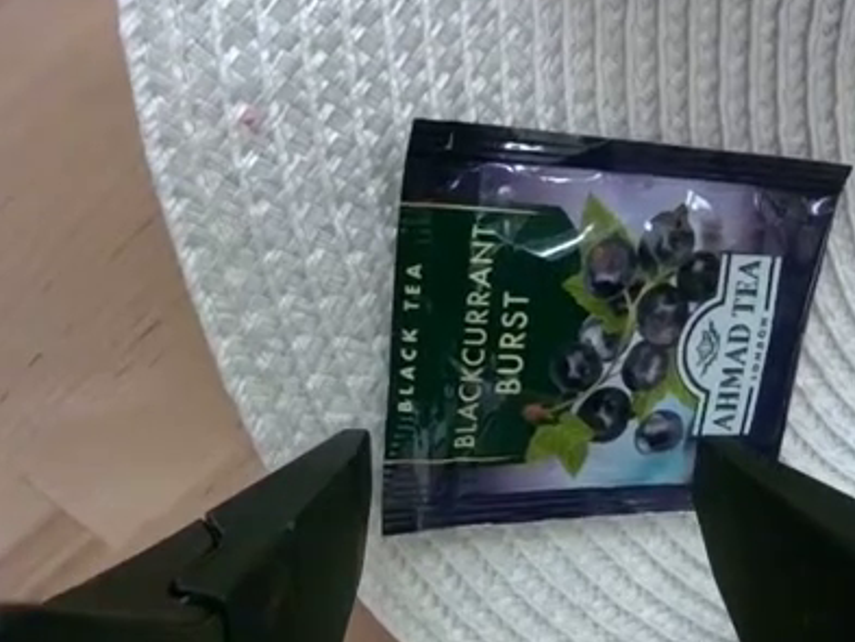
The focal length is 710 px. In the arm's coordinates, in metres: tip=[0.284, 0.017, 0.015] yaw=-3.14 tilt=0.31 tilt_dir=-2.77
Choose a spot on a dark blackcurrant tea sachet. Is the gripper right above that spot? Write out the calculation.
Dark blackcurrant tea sachet: at (599, 342)
Going straight down, the gripper lands at: (532, 454)
Gap right in the picture ≈ 0.011 m
Gap up in the picture ≈ 0.019 m
Picture right, in the arm's axes = (cos(yaw), sin(yaw)) = (cos(-3.14), sin(-3.14)) = (-1.000, -0.002)
Picture up, in the arm's axes = (-sin(yaw), cos(yaw)) = (0.002, -1.000)
Move = gap right · picture right + gap up · picture up = 0.011 · (-1.000, -0.002) + 0.019 · (0.002, -1.000) = (-0.011, -0.019) m
Goal = tip + move = (0.284, 0.017) + (-0.011, -0.019) = (0.273, -0.002) m
Length of the move = √((-0.011)² + (-0.019)²) = 0.022 m
Lined up (within 0.02 m)? 0.022 ≥ 0.02, so no
